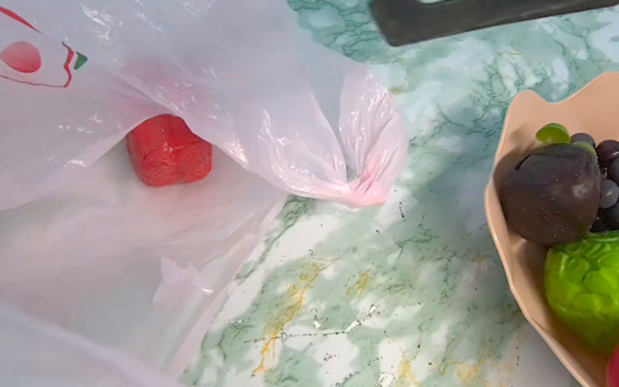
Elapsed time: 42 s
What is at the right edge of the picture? It is a beige bowl holding dark and bright green items that look like fruit or vegetables.
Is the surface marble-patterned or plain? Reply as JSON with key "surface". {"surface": "marble-patterned"}
From the camera's point of view, is point [408, 117] or point [370, 354] farther away? Point [408, 117] is further away.
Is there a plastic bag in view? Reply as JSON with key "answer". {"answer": "yes"}
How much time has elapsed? 42 seconds
